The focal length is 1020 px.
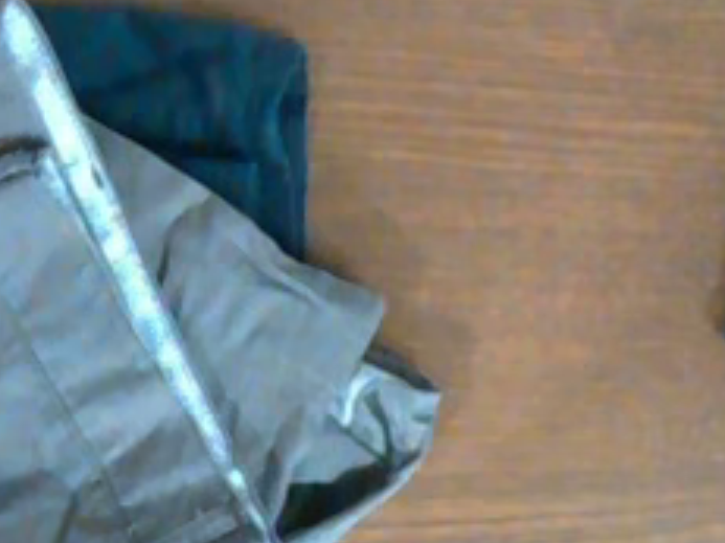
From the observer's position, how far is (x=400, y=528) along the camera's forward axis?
42.5 cm

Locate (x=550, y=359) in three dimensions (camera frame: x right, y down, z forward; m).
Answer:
(0.079, 0.037, 0.421)

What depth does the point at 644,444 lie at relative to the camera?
0.416 metres

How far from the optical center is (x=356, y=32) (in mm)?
436

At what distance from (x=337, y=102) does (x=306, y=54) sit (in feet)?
0.074

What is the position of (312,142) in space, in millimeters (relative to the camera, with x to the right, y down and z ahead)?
(-19, -53, 435)

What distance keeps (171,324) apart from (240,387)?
3.4 centimetres

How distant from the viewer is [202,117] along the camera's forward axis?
1.393 ft

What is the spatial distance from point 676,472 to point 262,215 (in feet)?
0.657

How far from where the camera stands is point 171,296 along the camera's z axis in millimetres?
397

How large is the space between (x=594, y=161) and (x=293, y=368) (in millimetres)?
150

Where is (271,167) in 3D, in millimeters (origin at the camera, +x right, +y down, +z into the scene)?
(-34, -41, 423)

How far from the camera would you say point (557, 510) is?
418 millimetres

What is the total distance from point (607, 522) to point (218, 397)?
165 mm

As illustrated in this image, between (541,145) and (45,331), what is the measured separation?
0.201 m

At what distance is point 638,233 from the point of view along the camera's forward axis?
420 mm

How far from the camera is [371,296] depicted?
1.337ft

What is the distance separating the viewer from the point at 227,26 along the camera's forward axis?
1.407ft
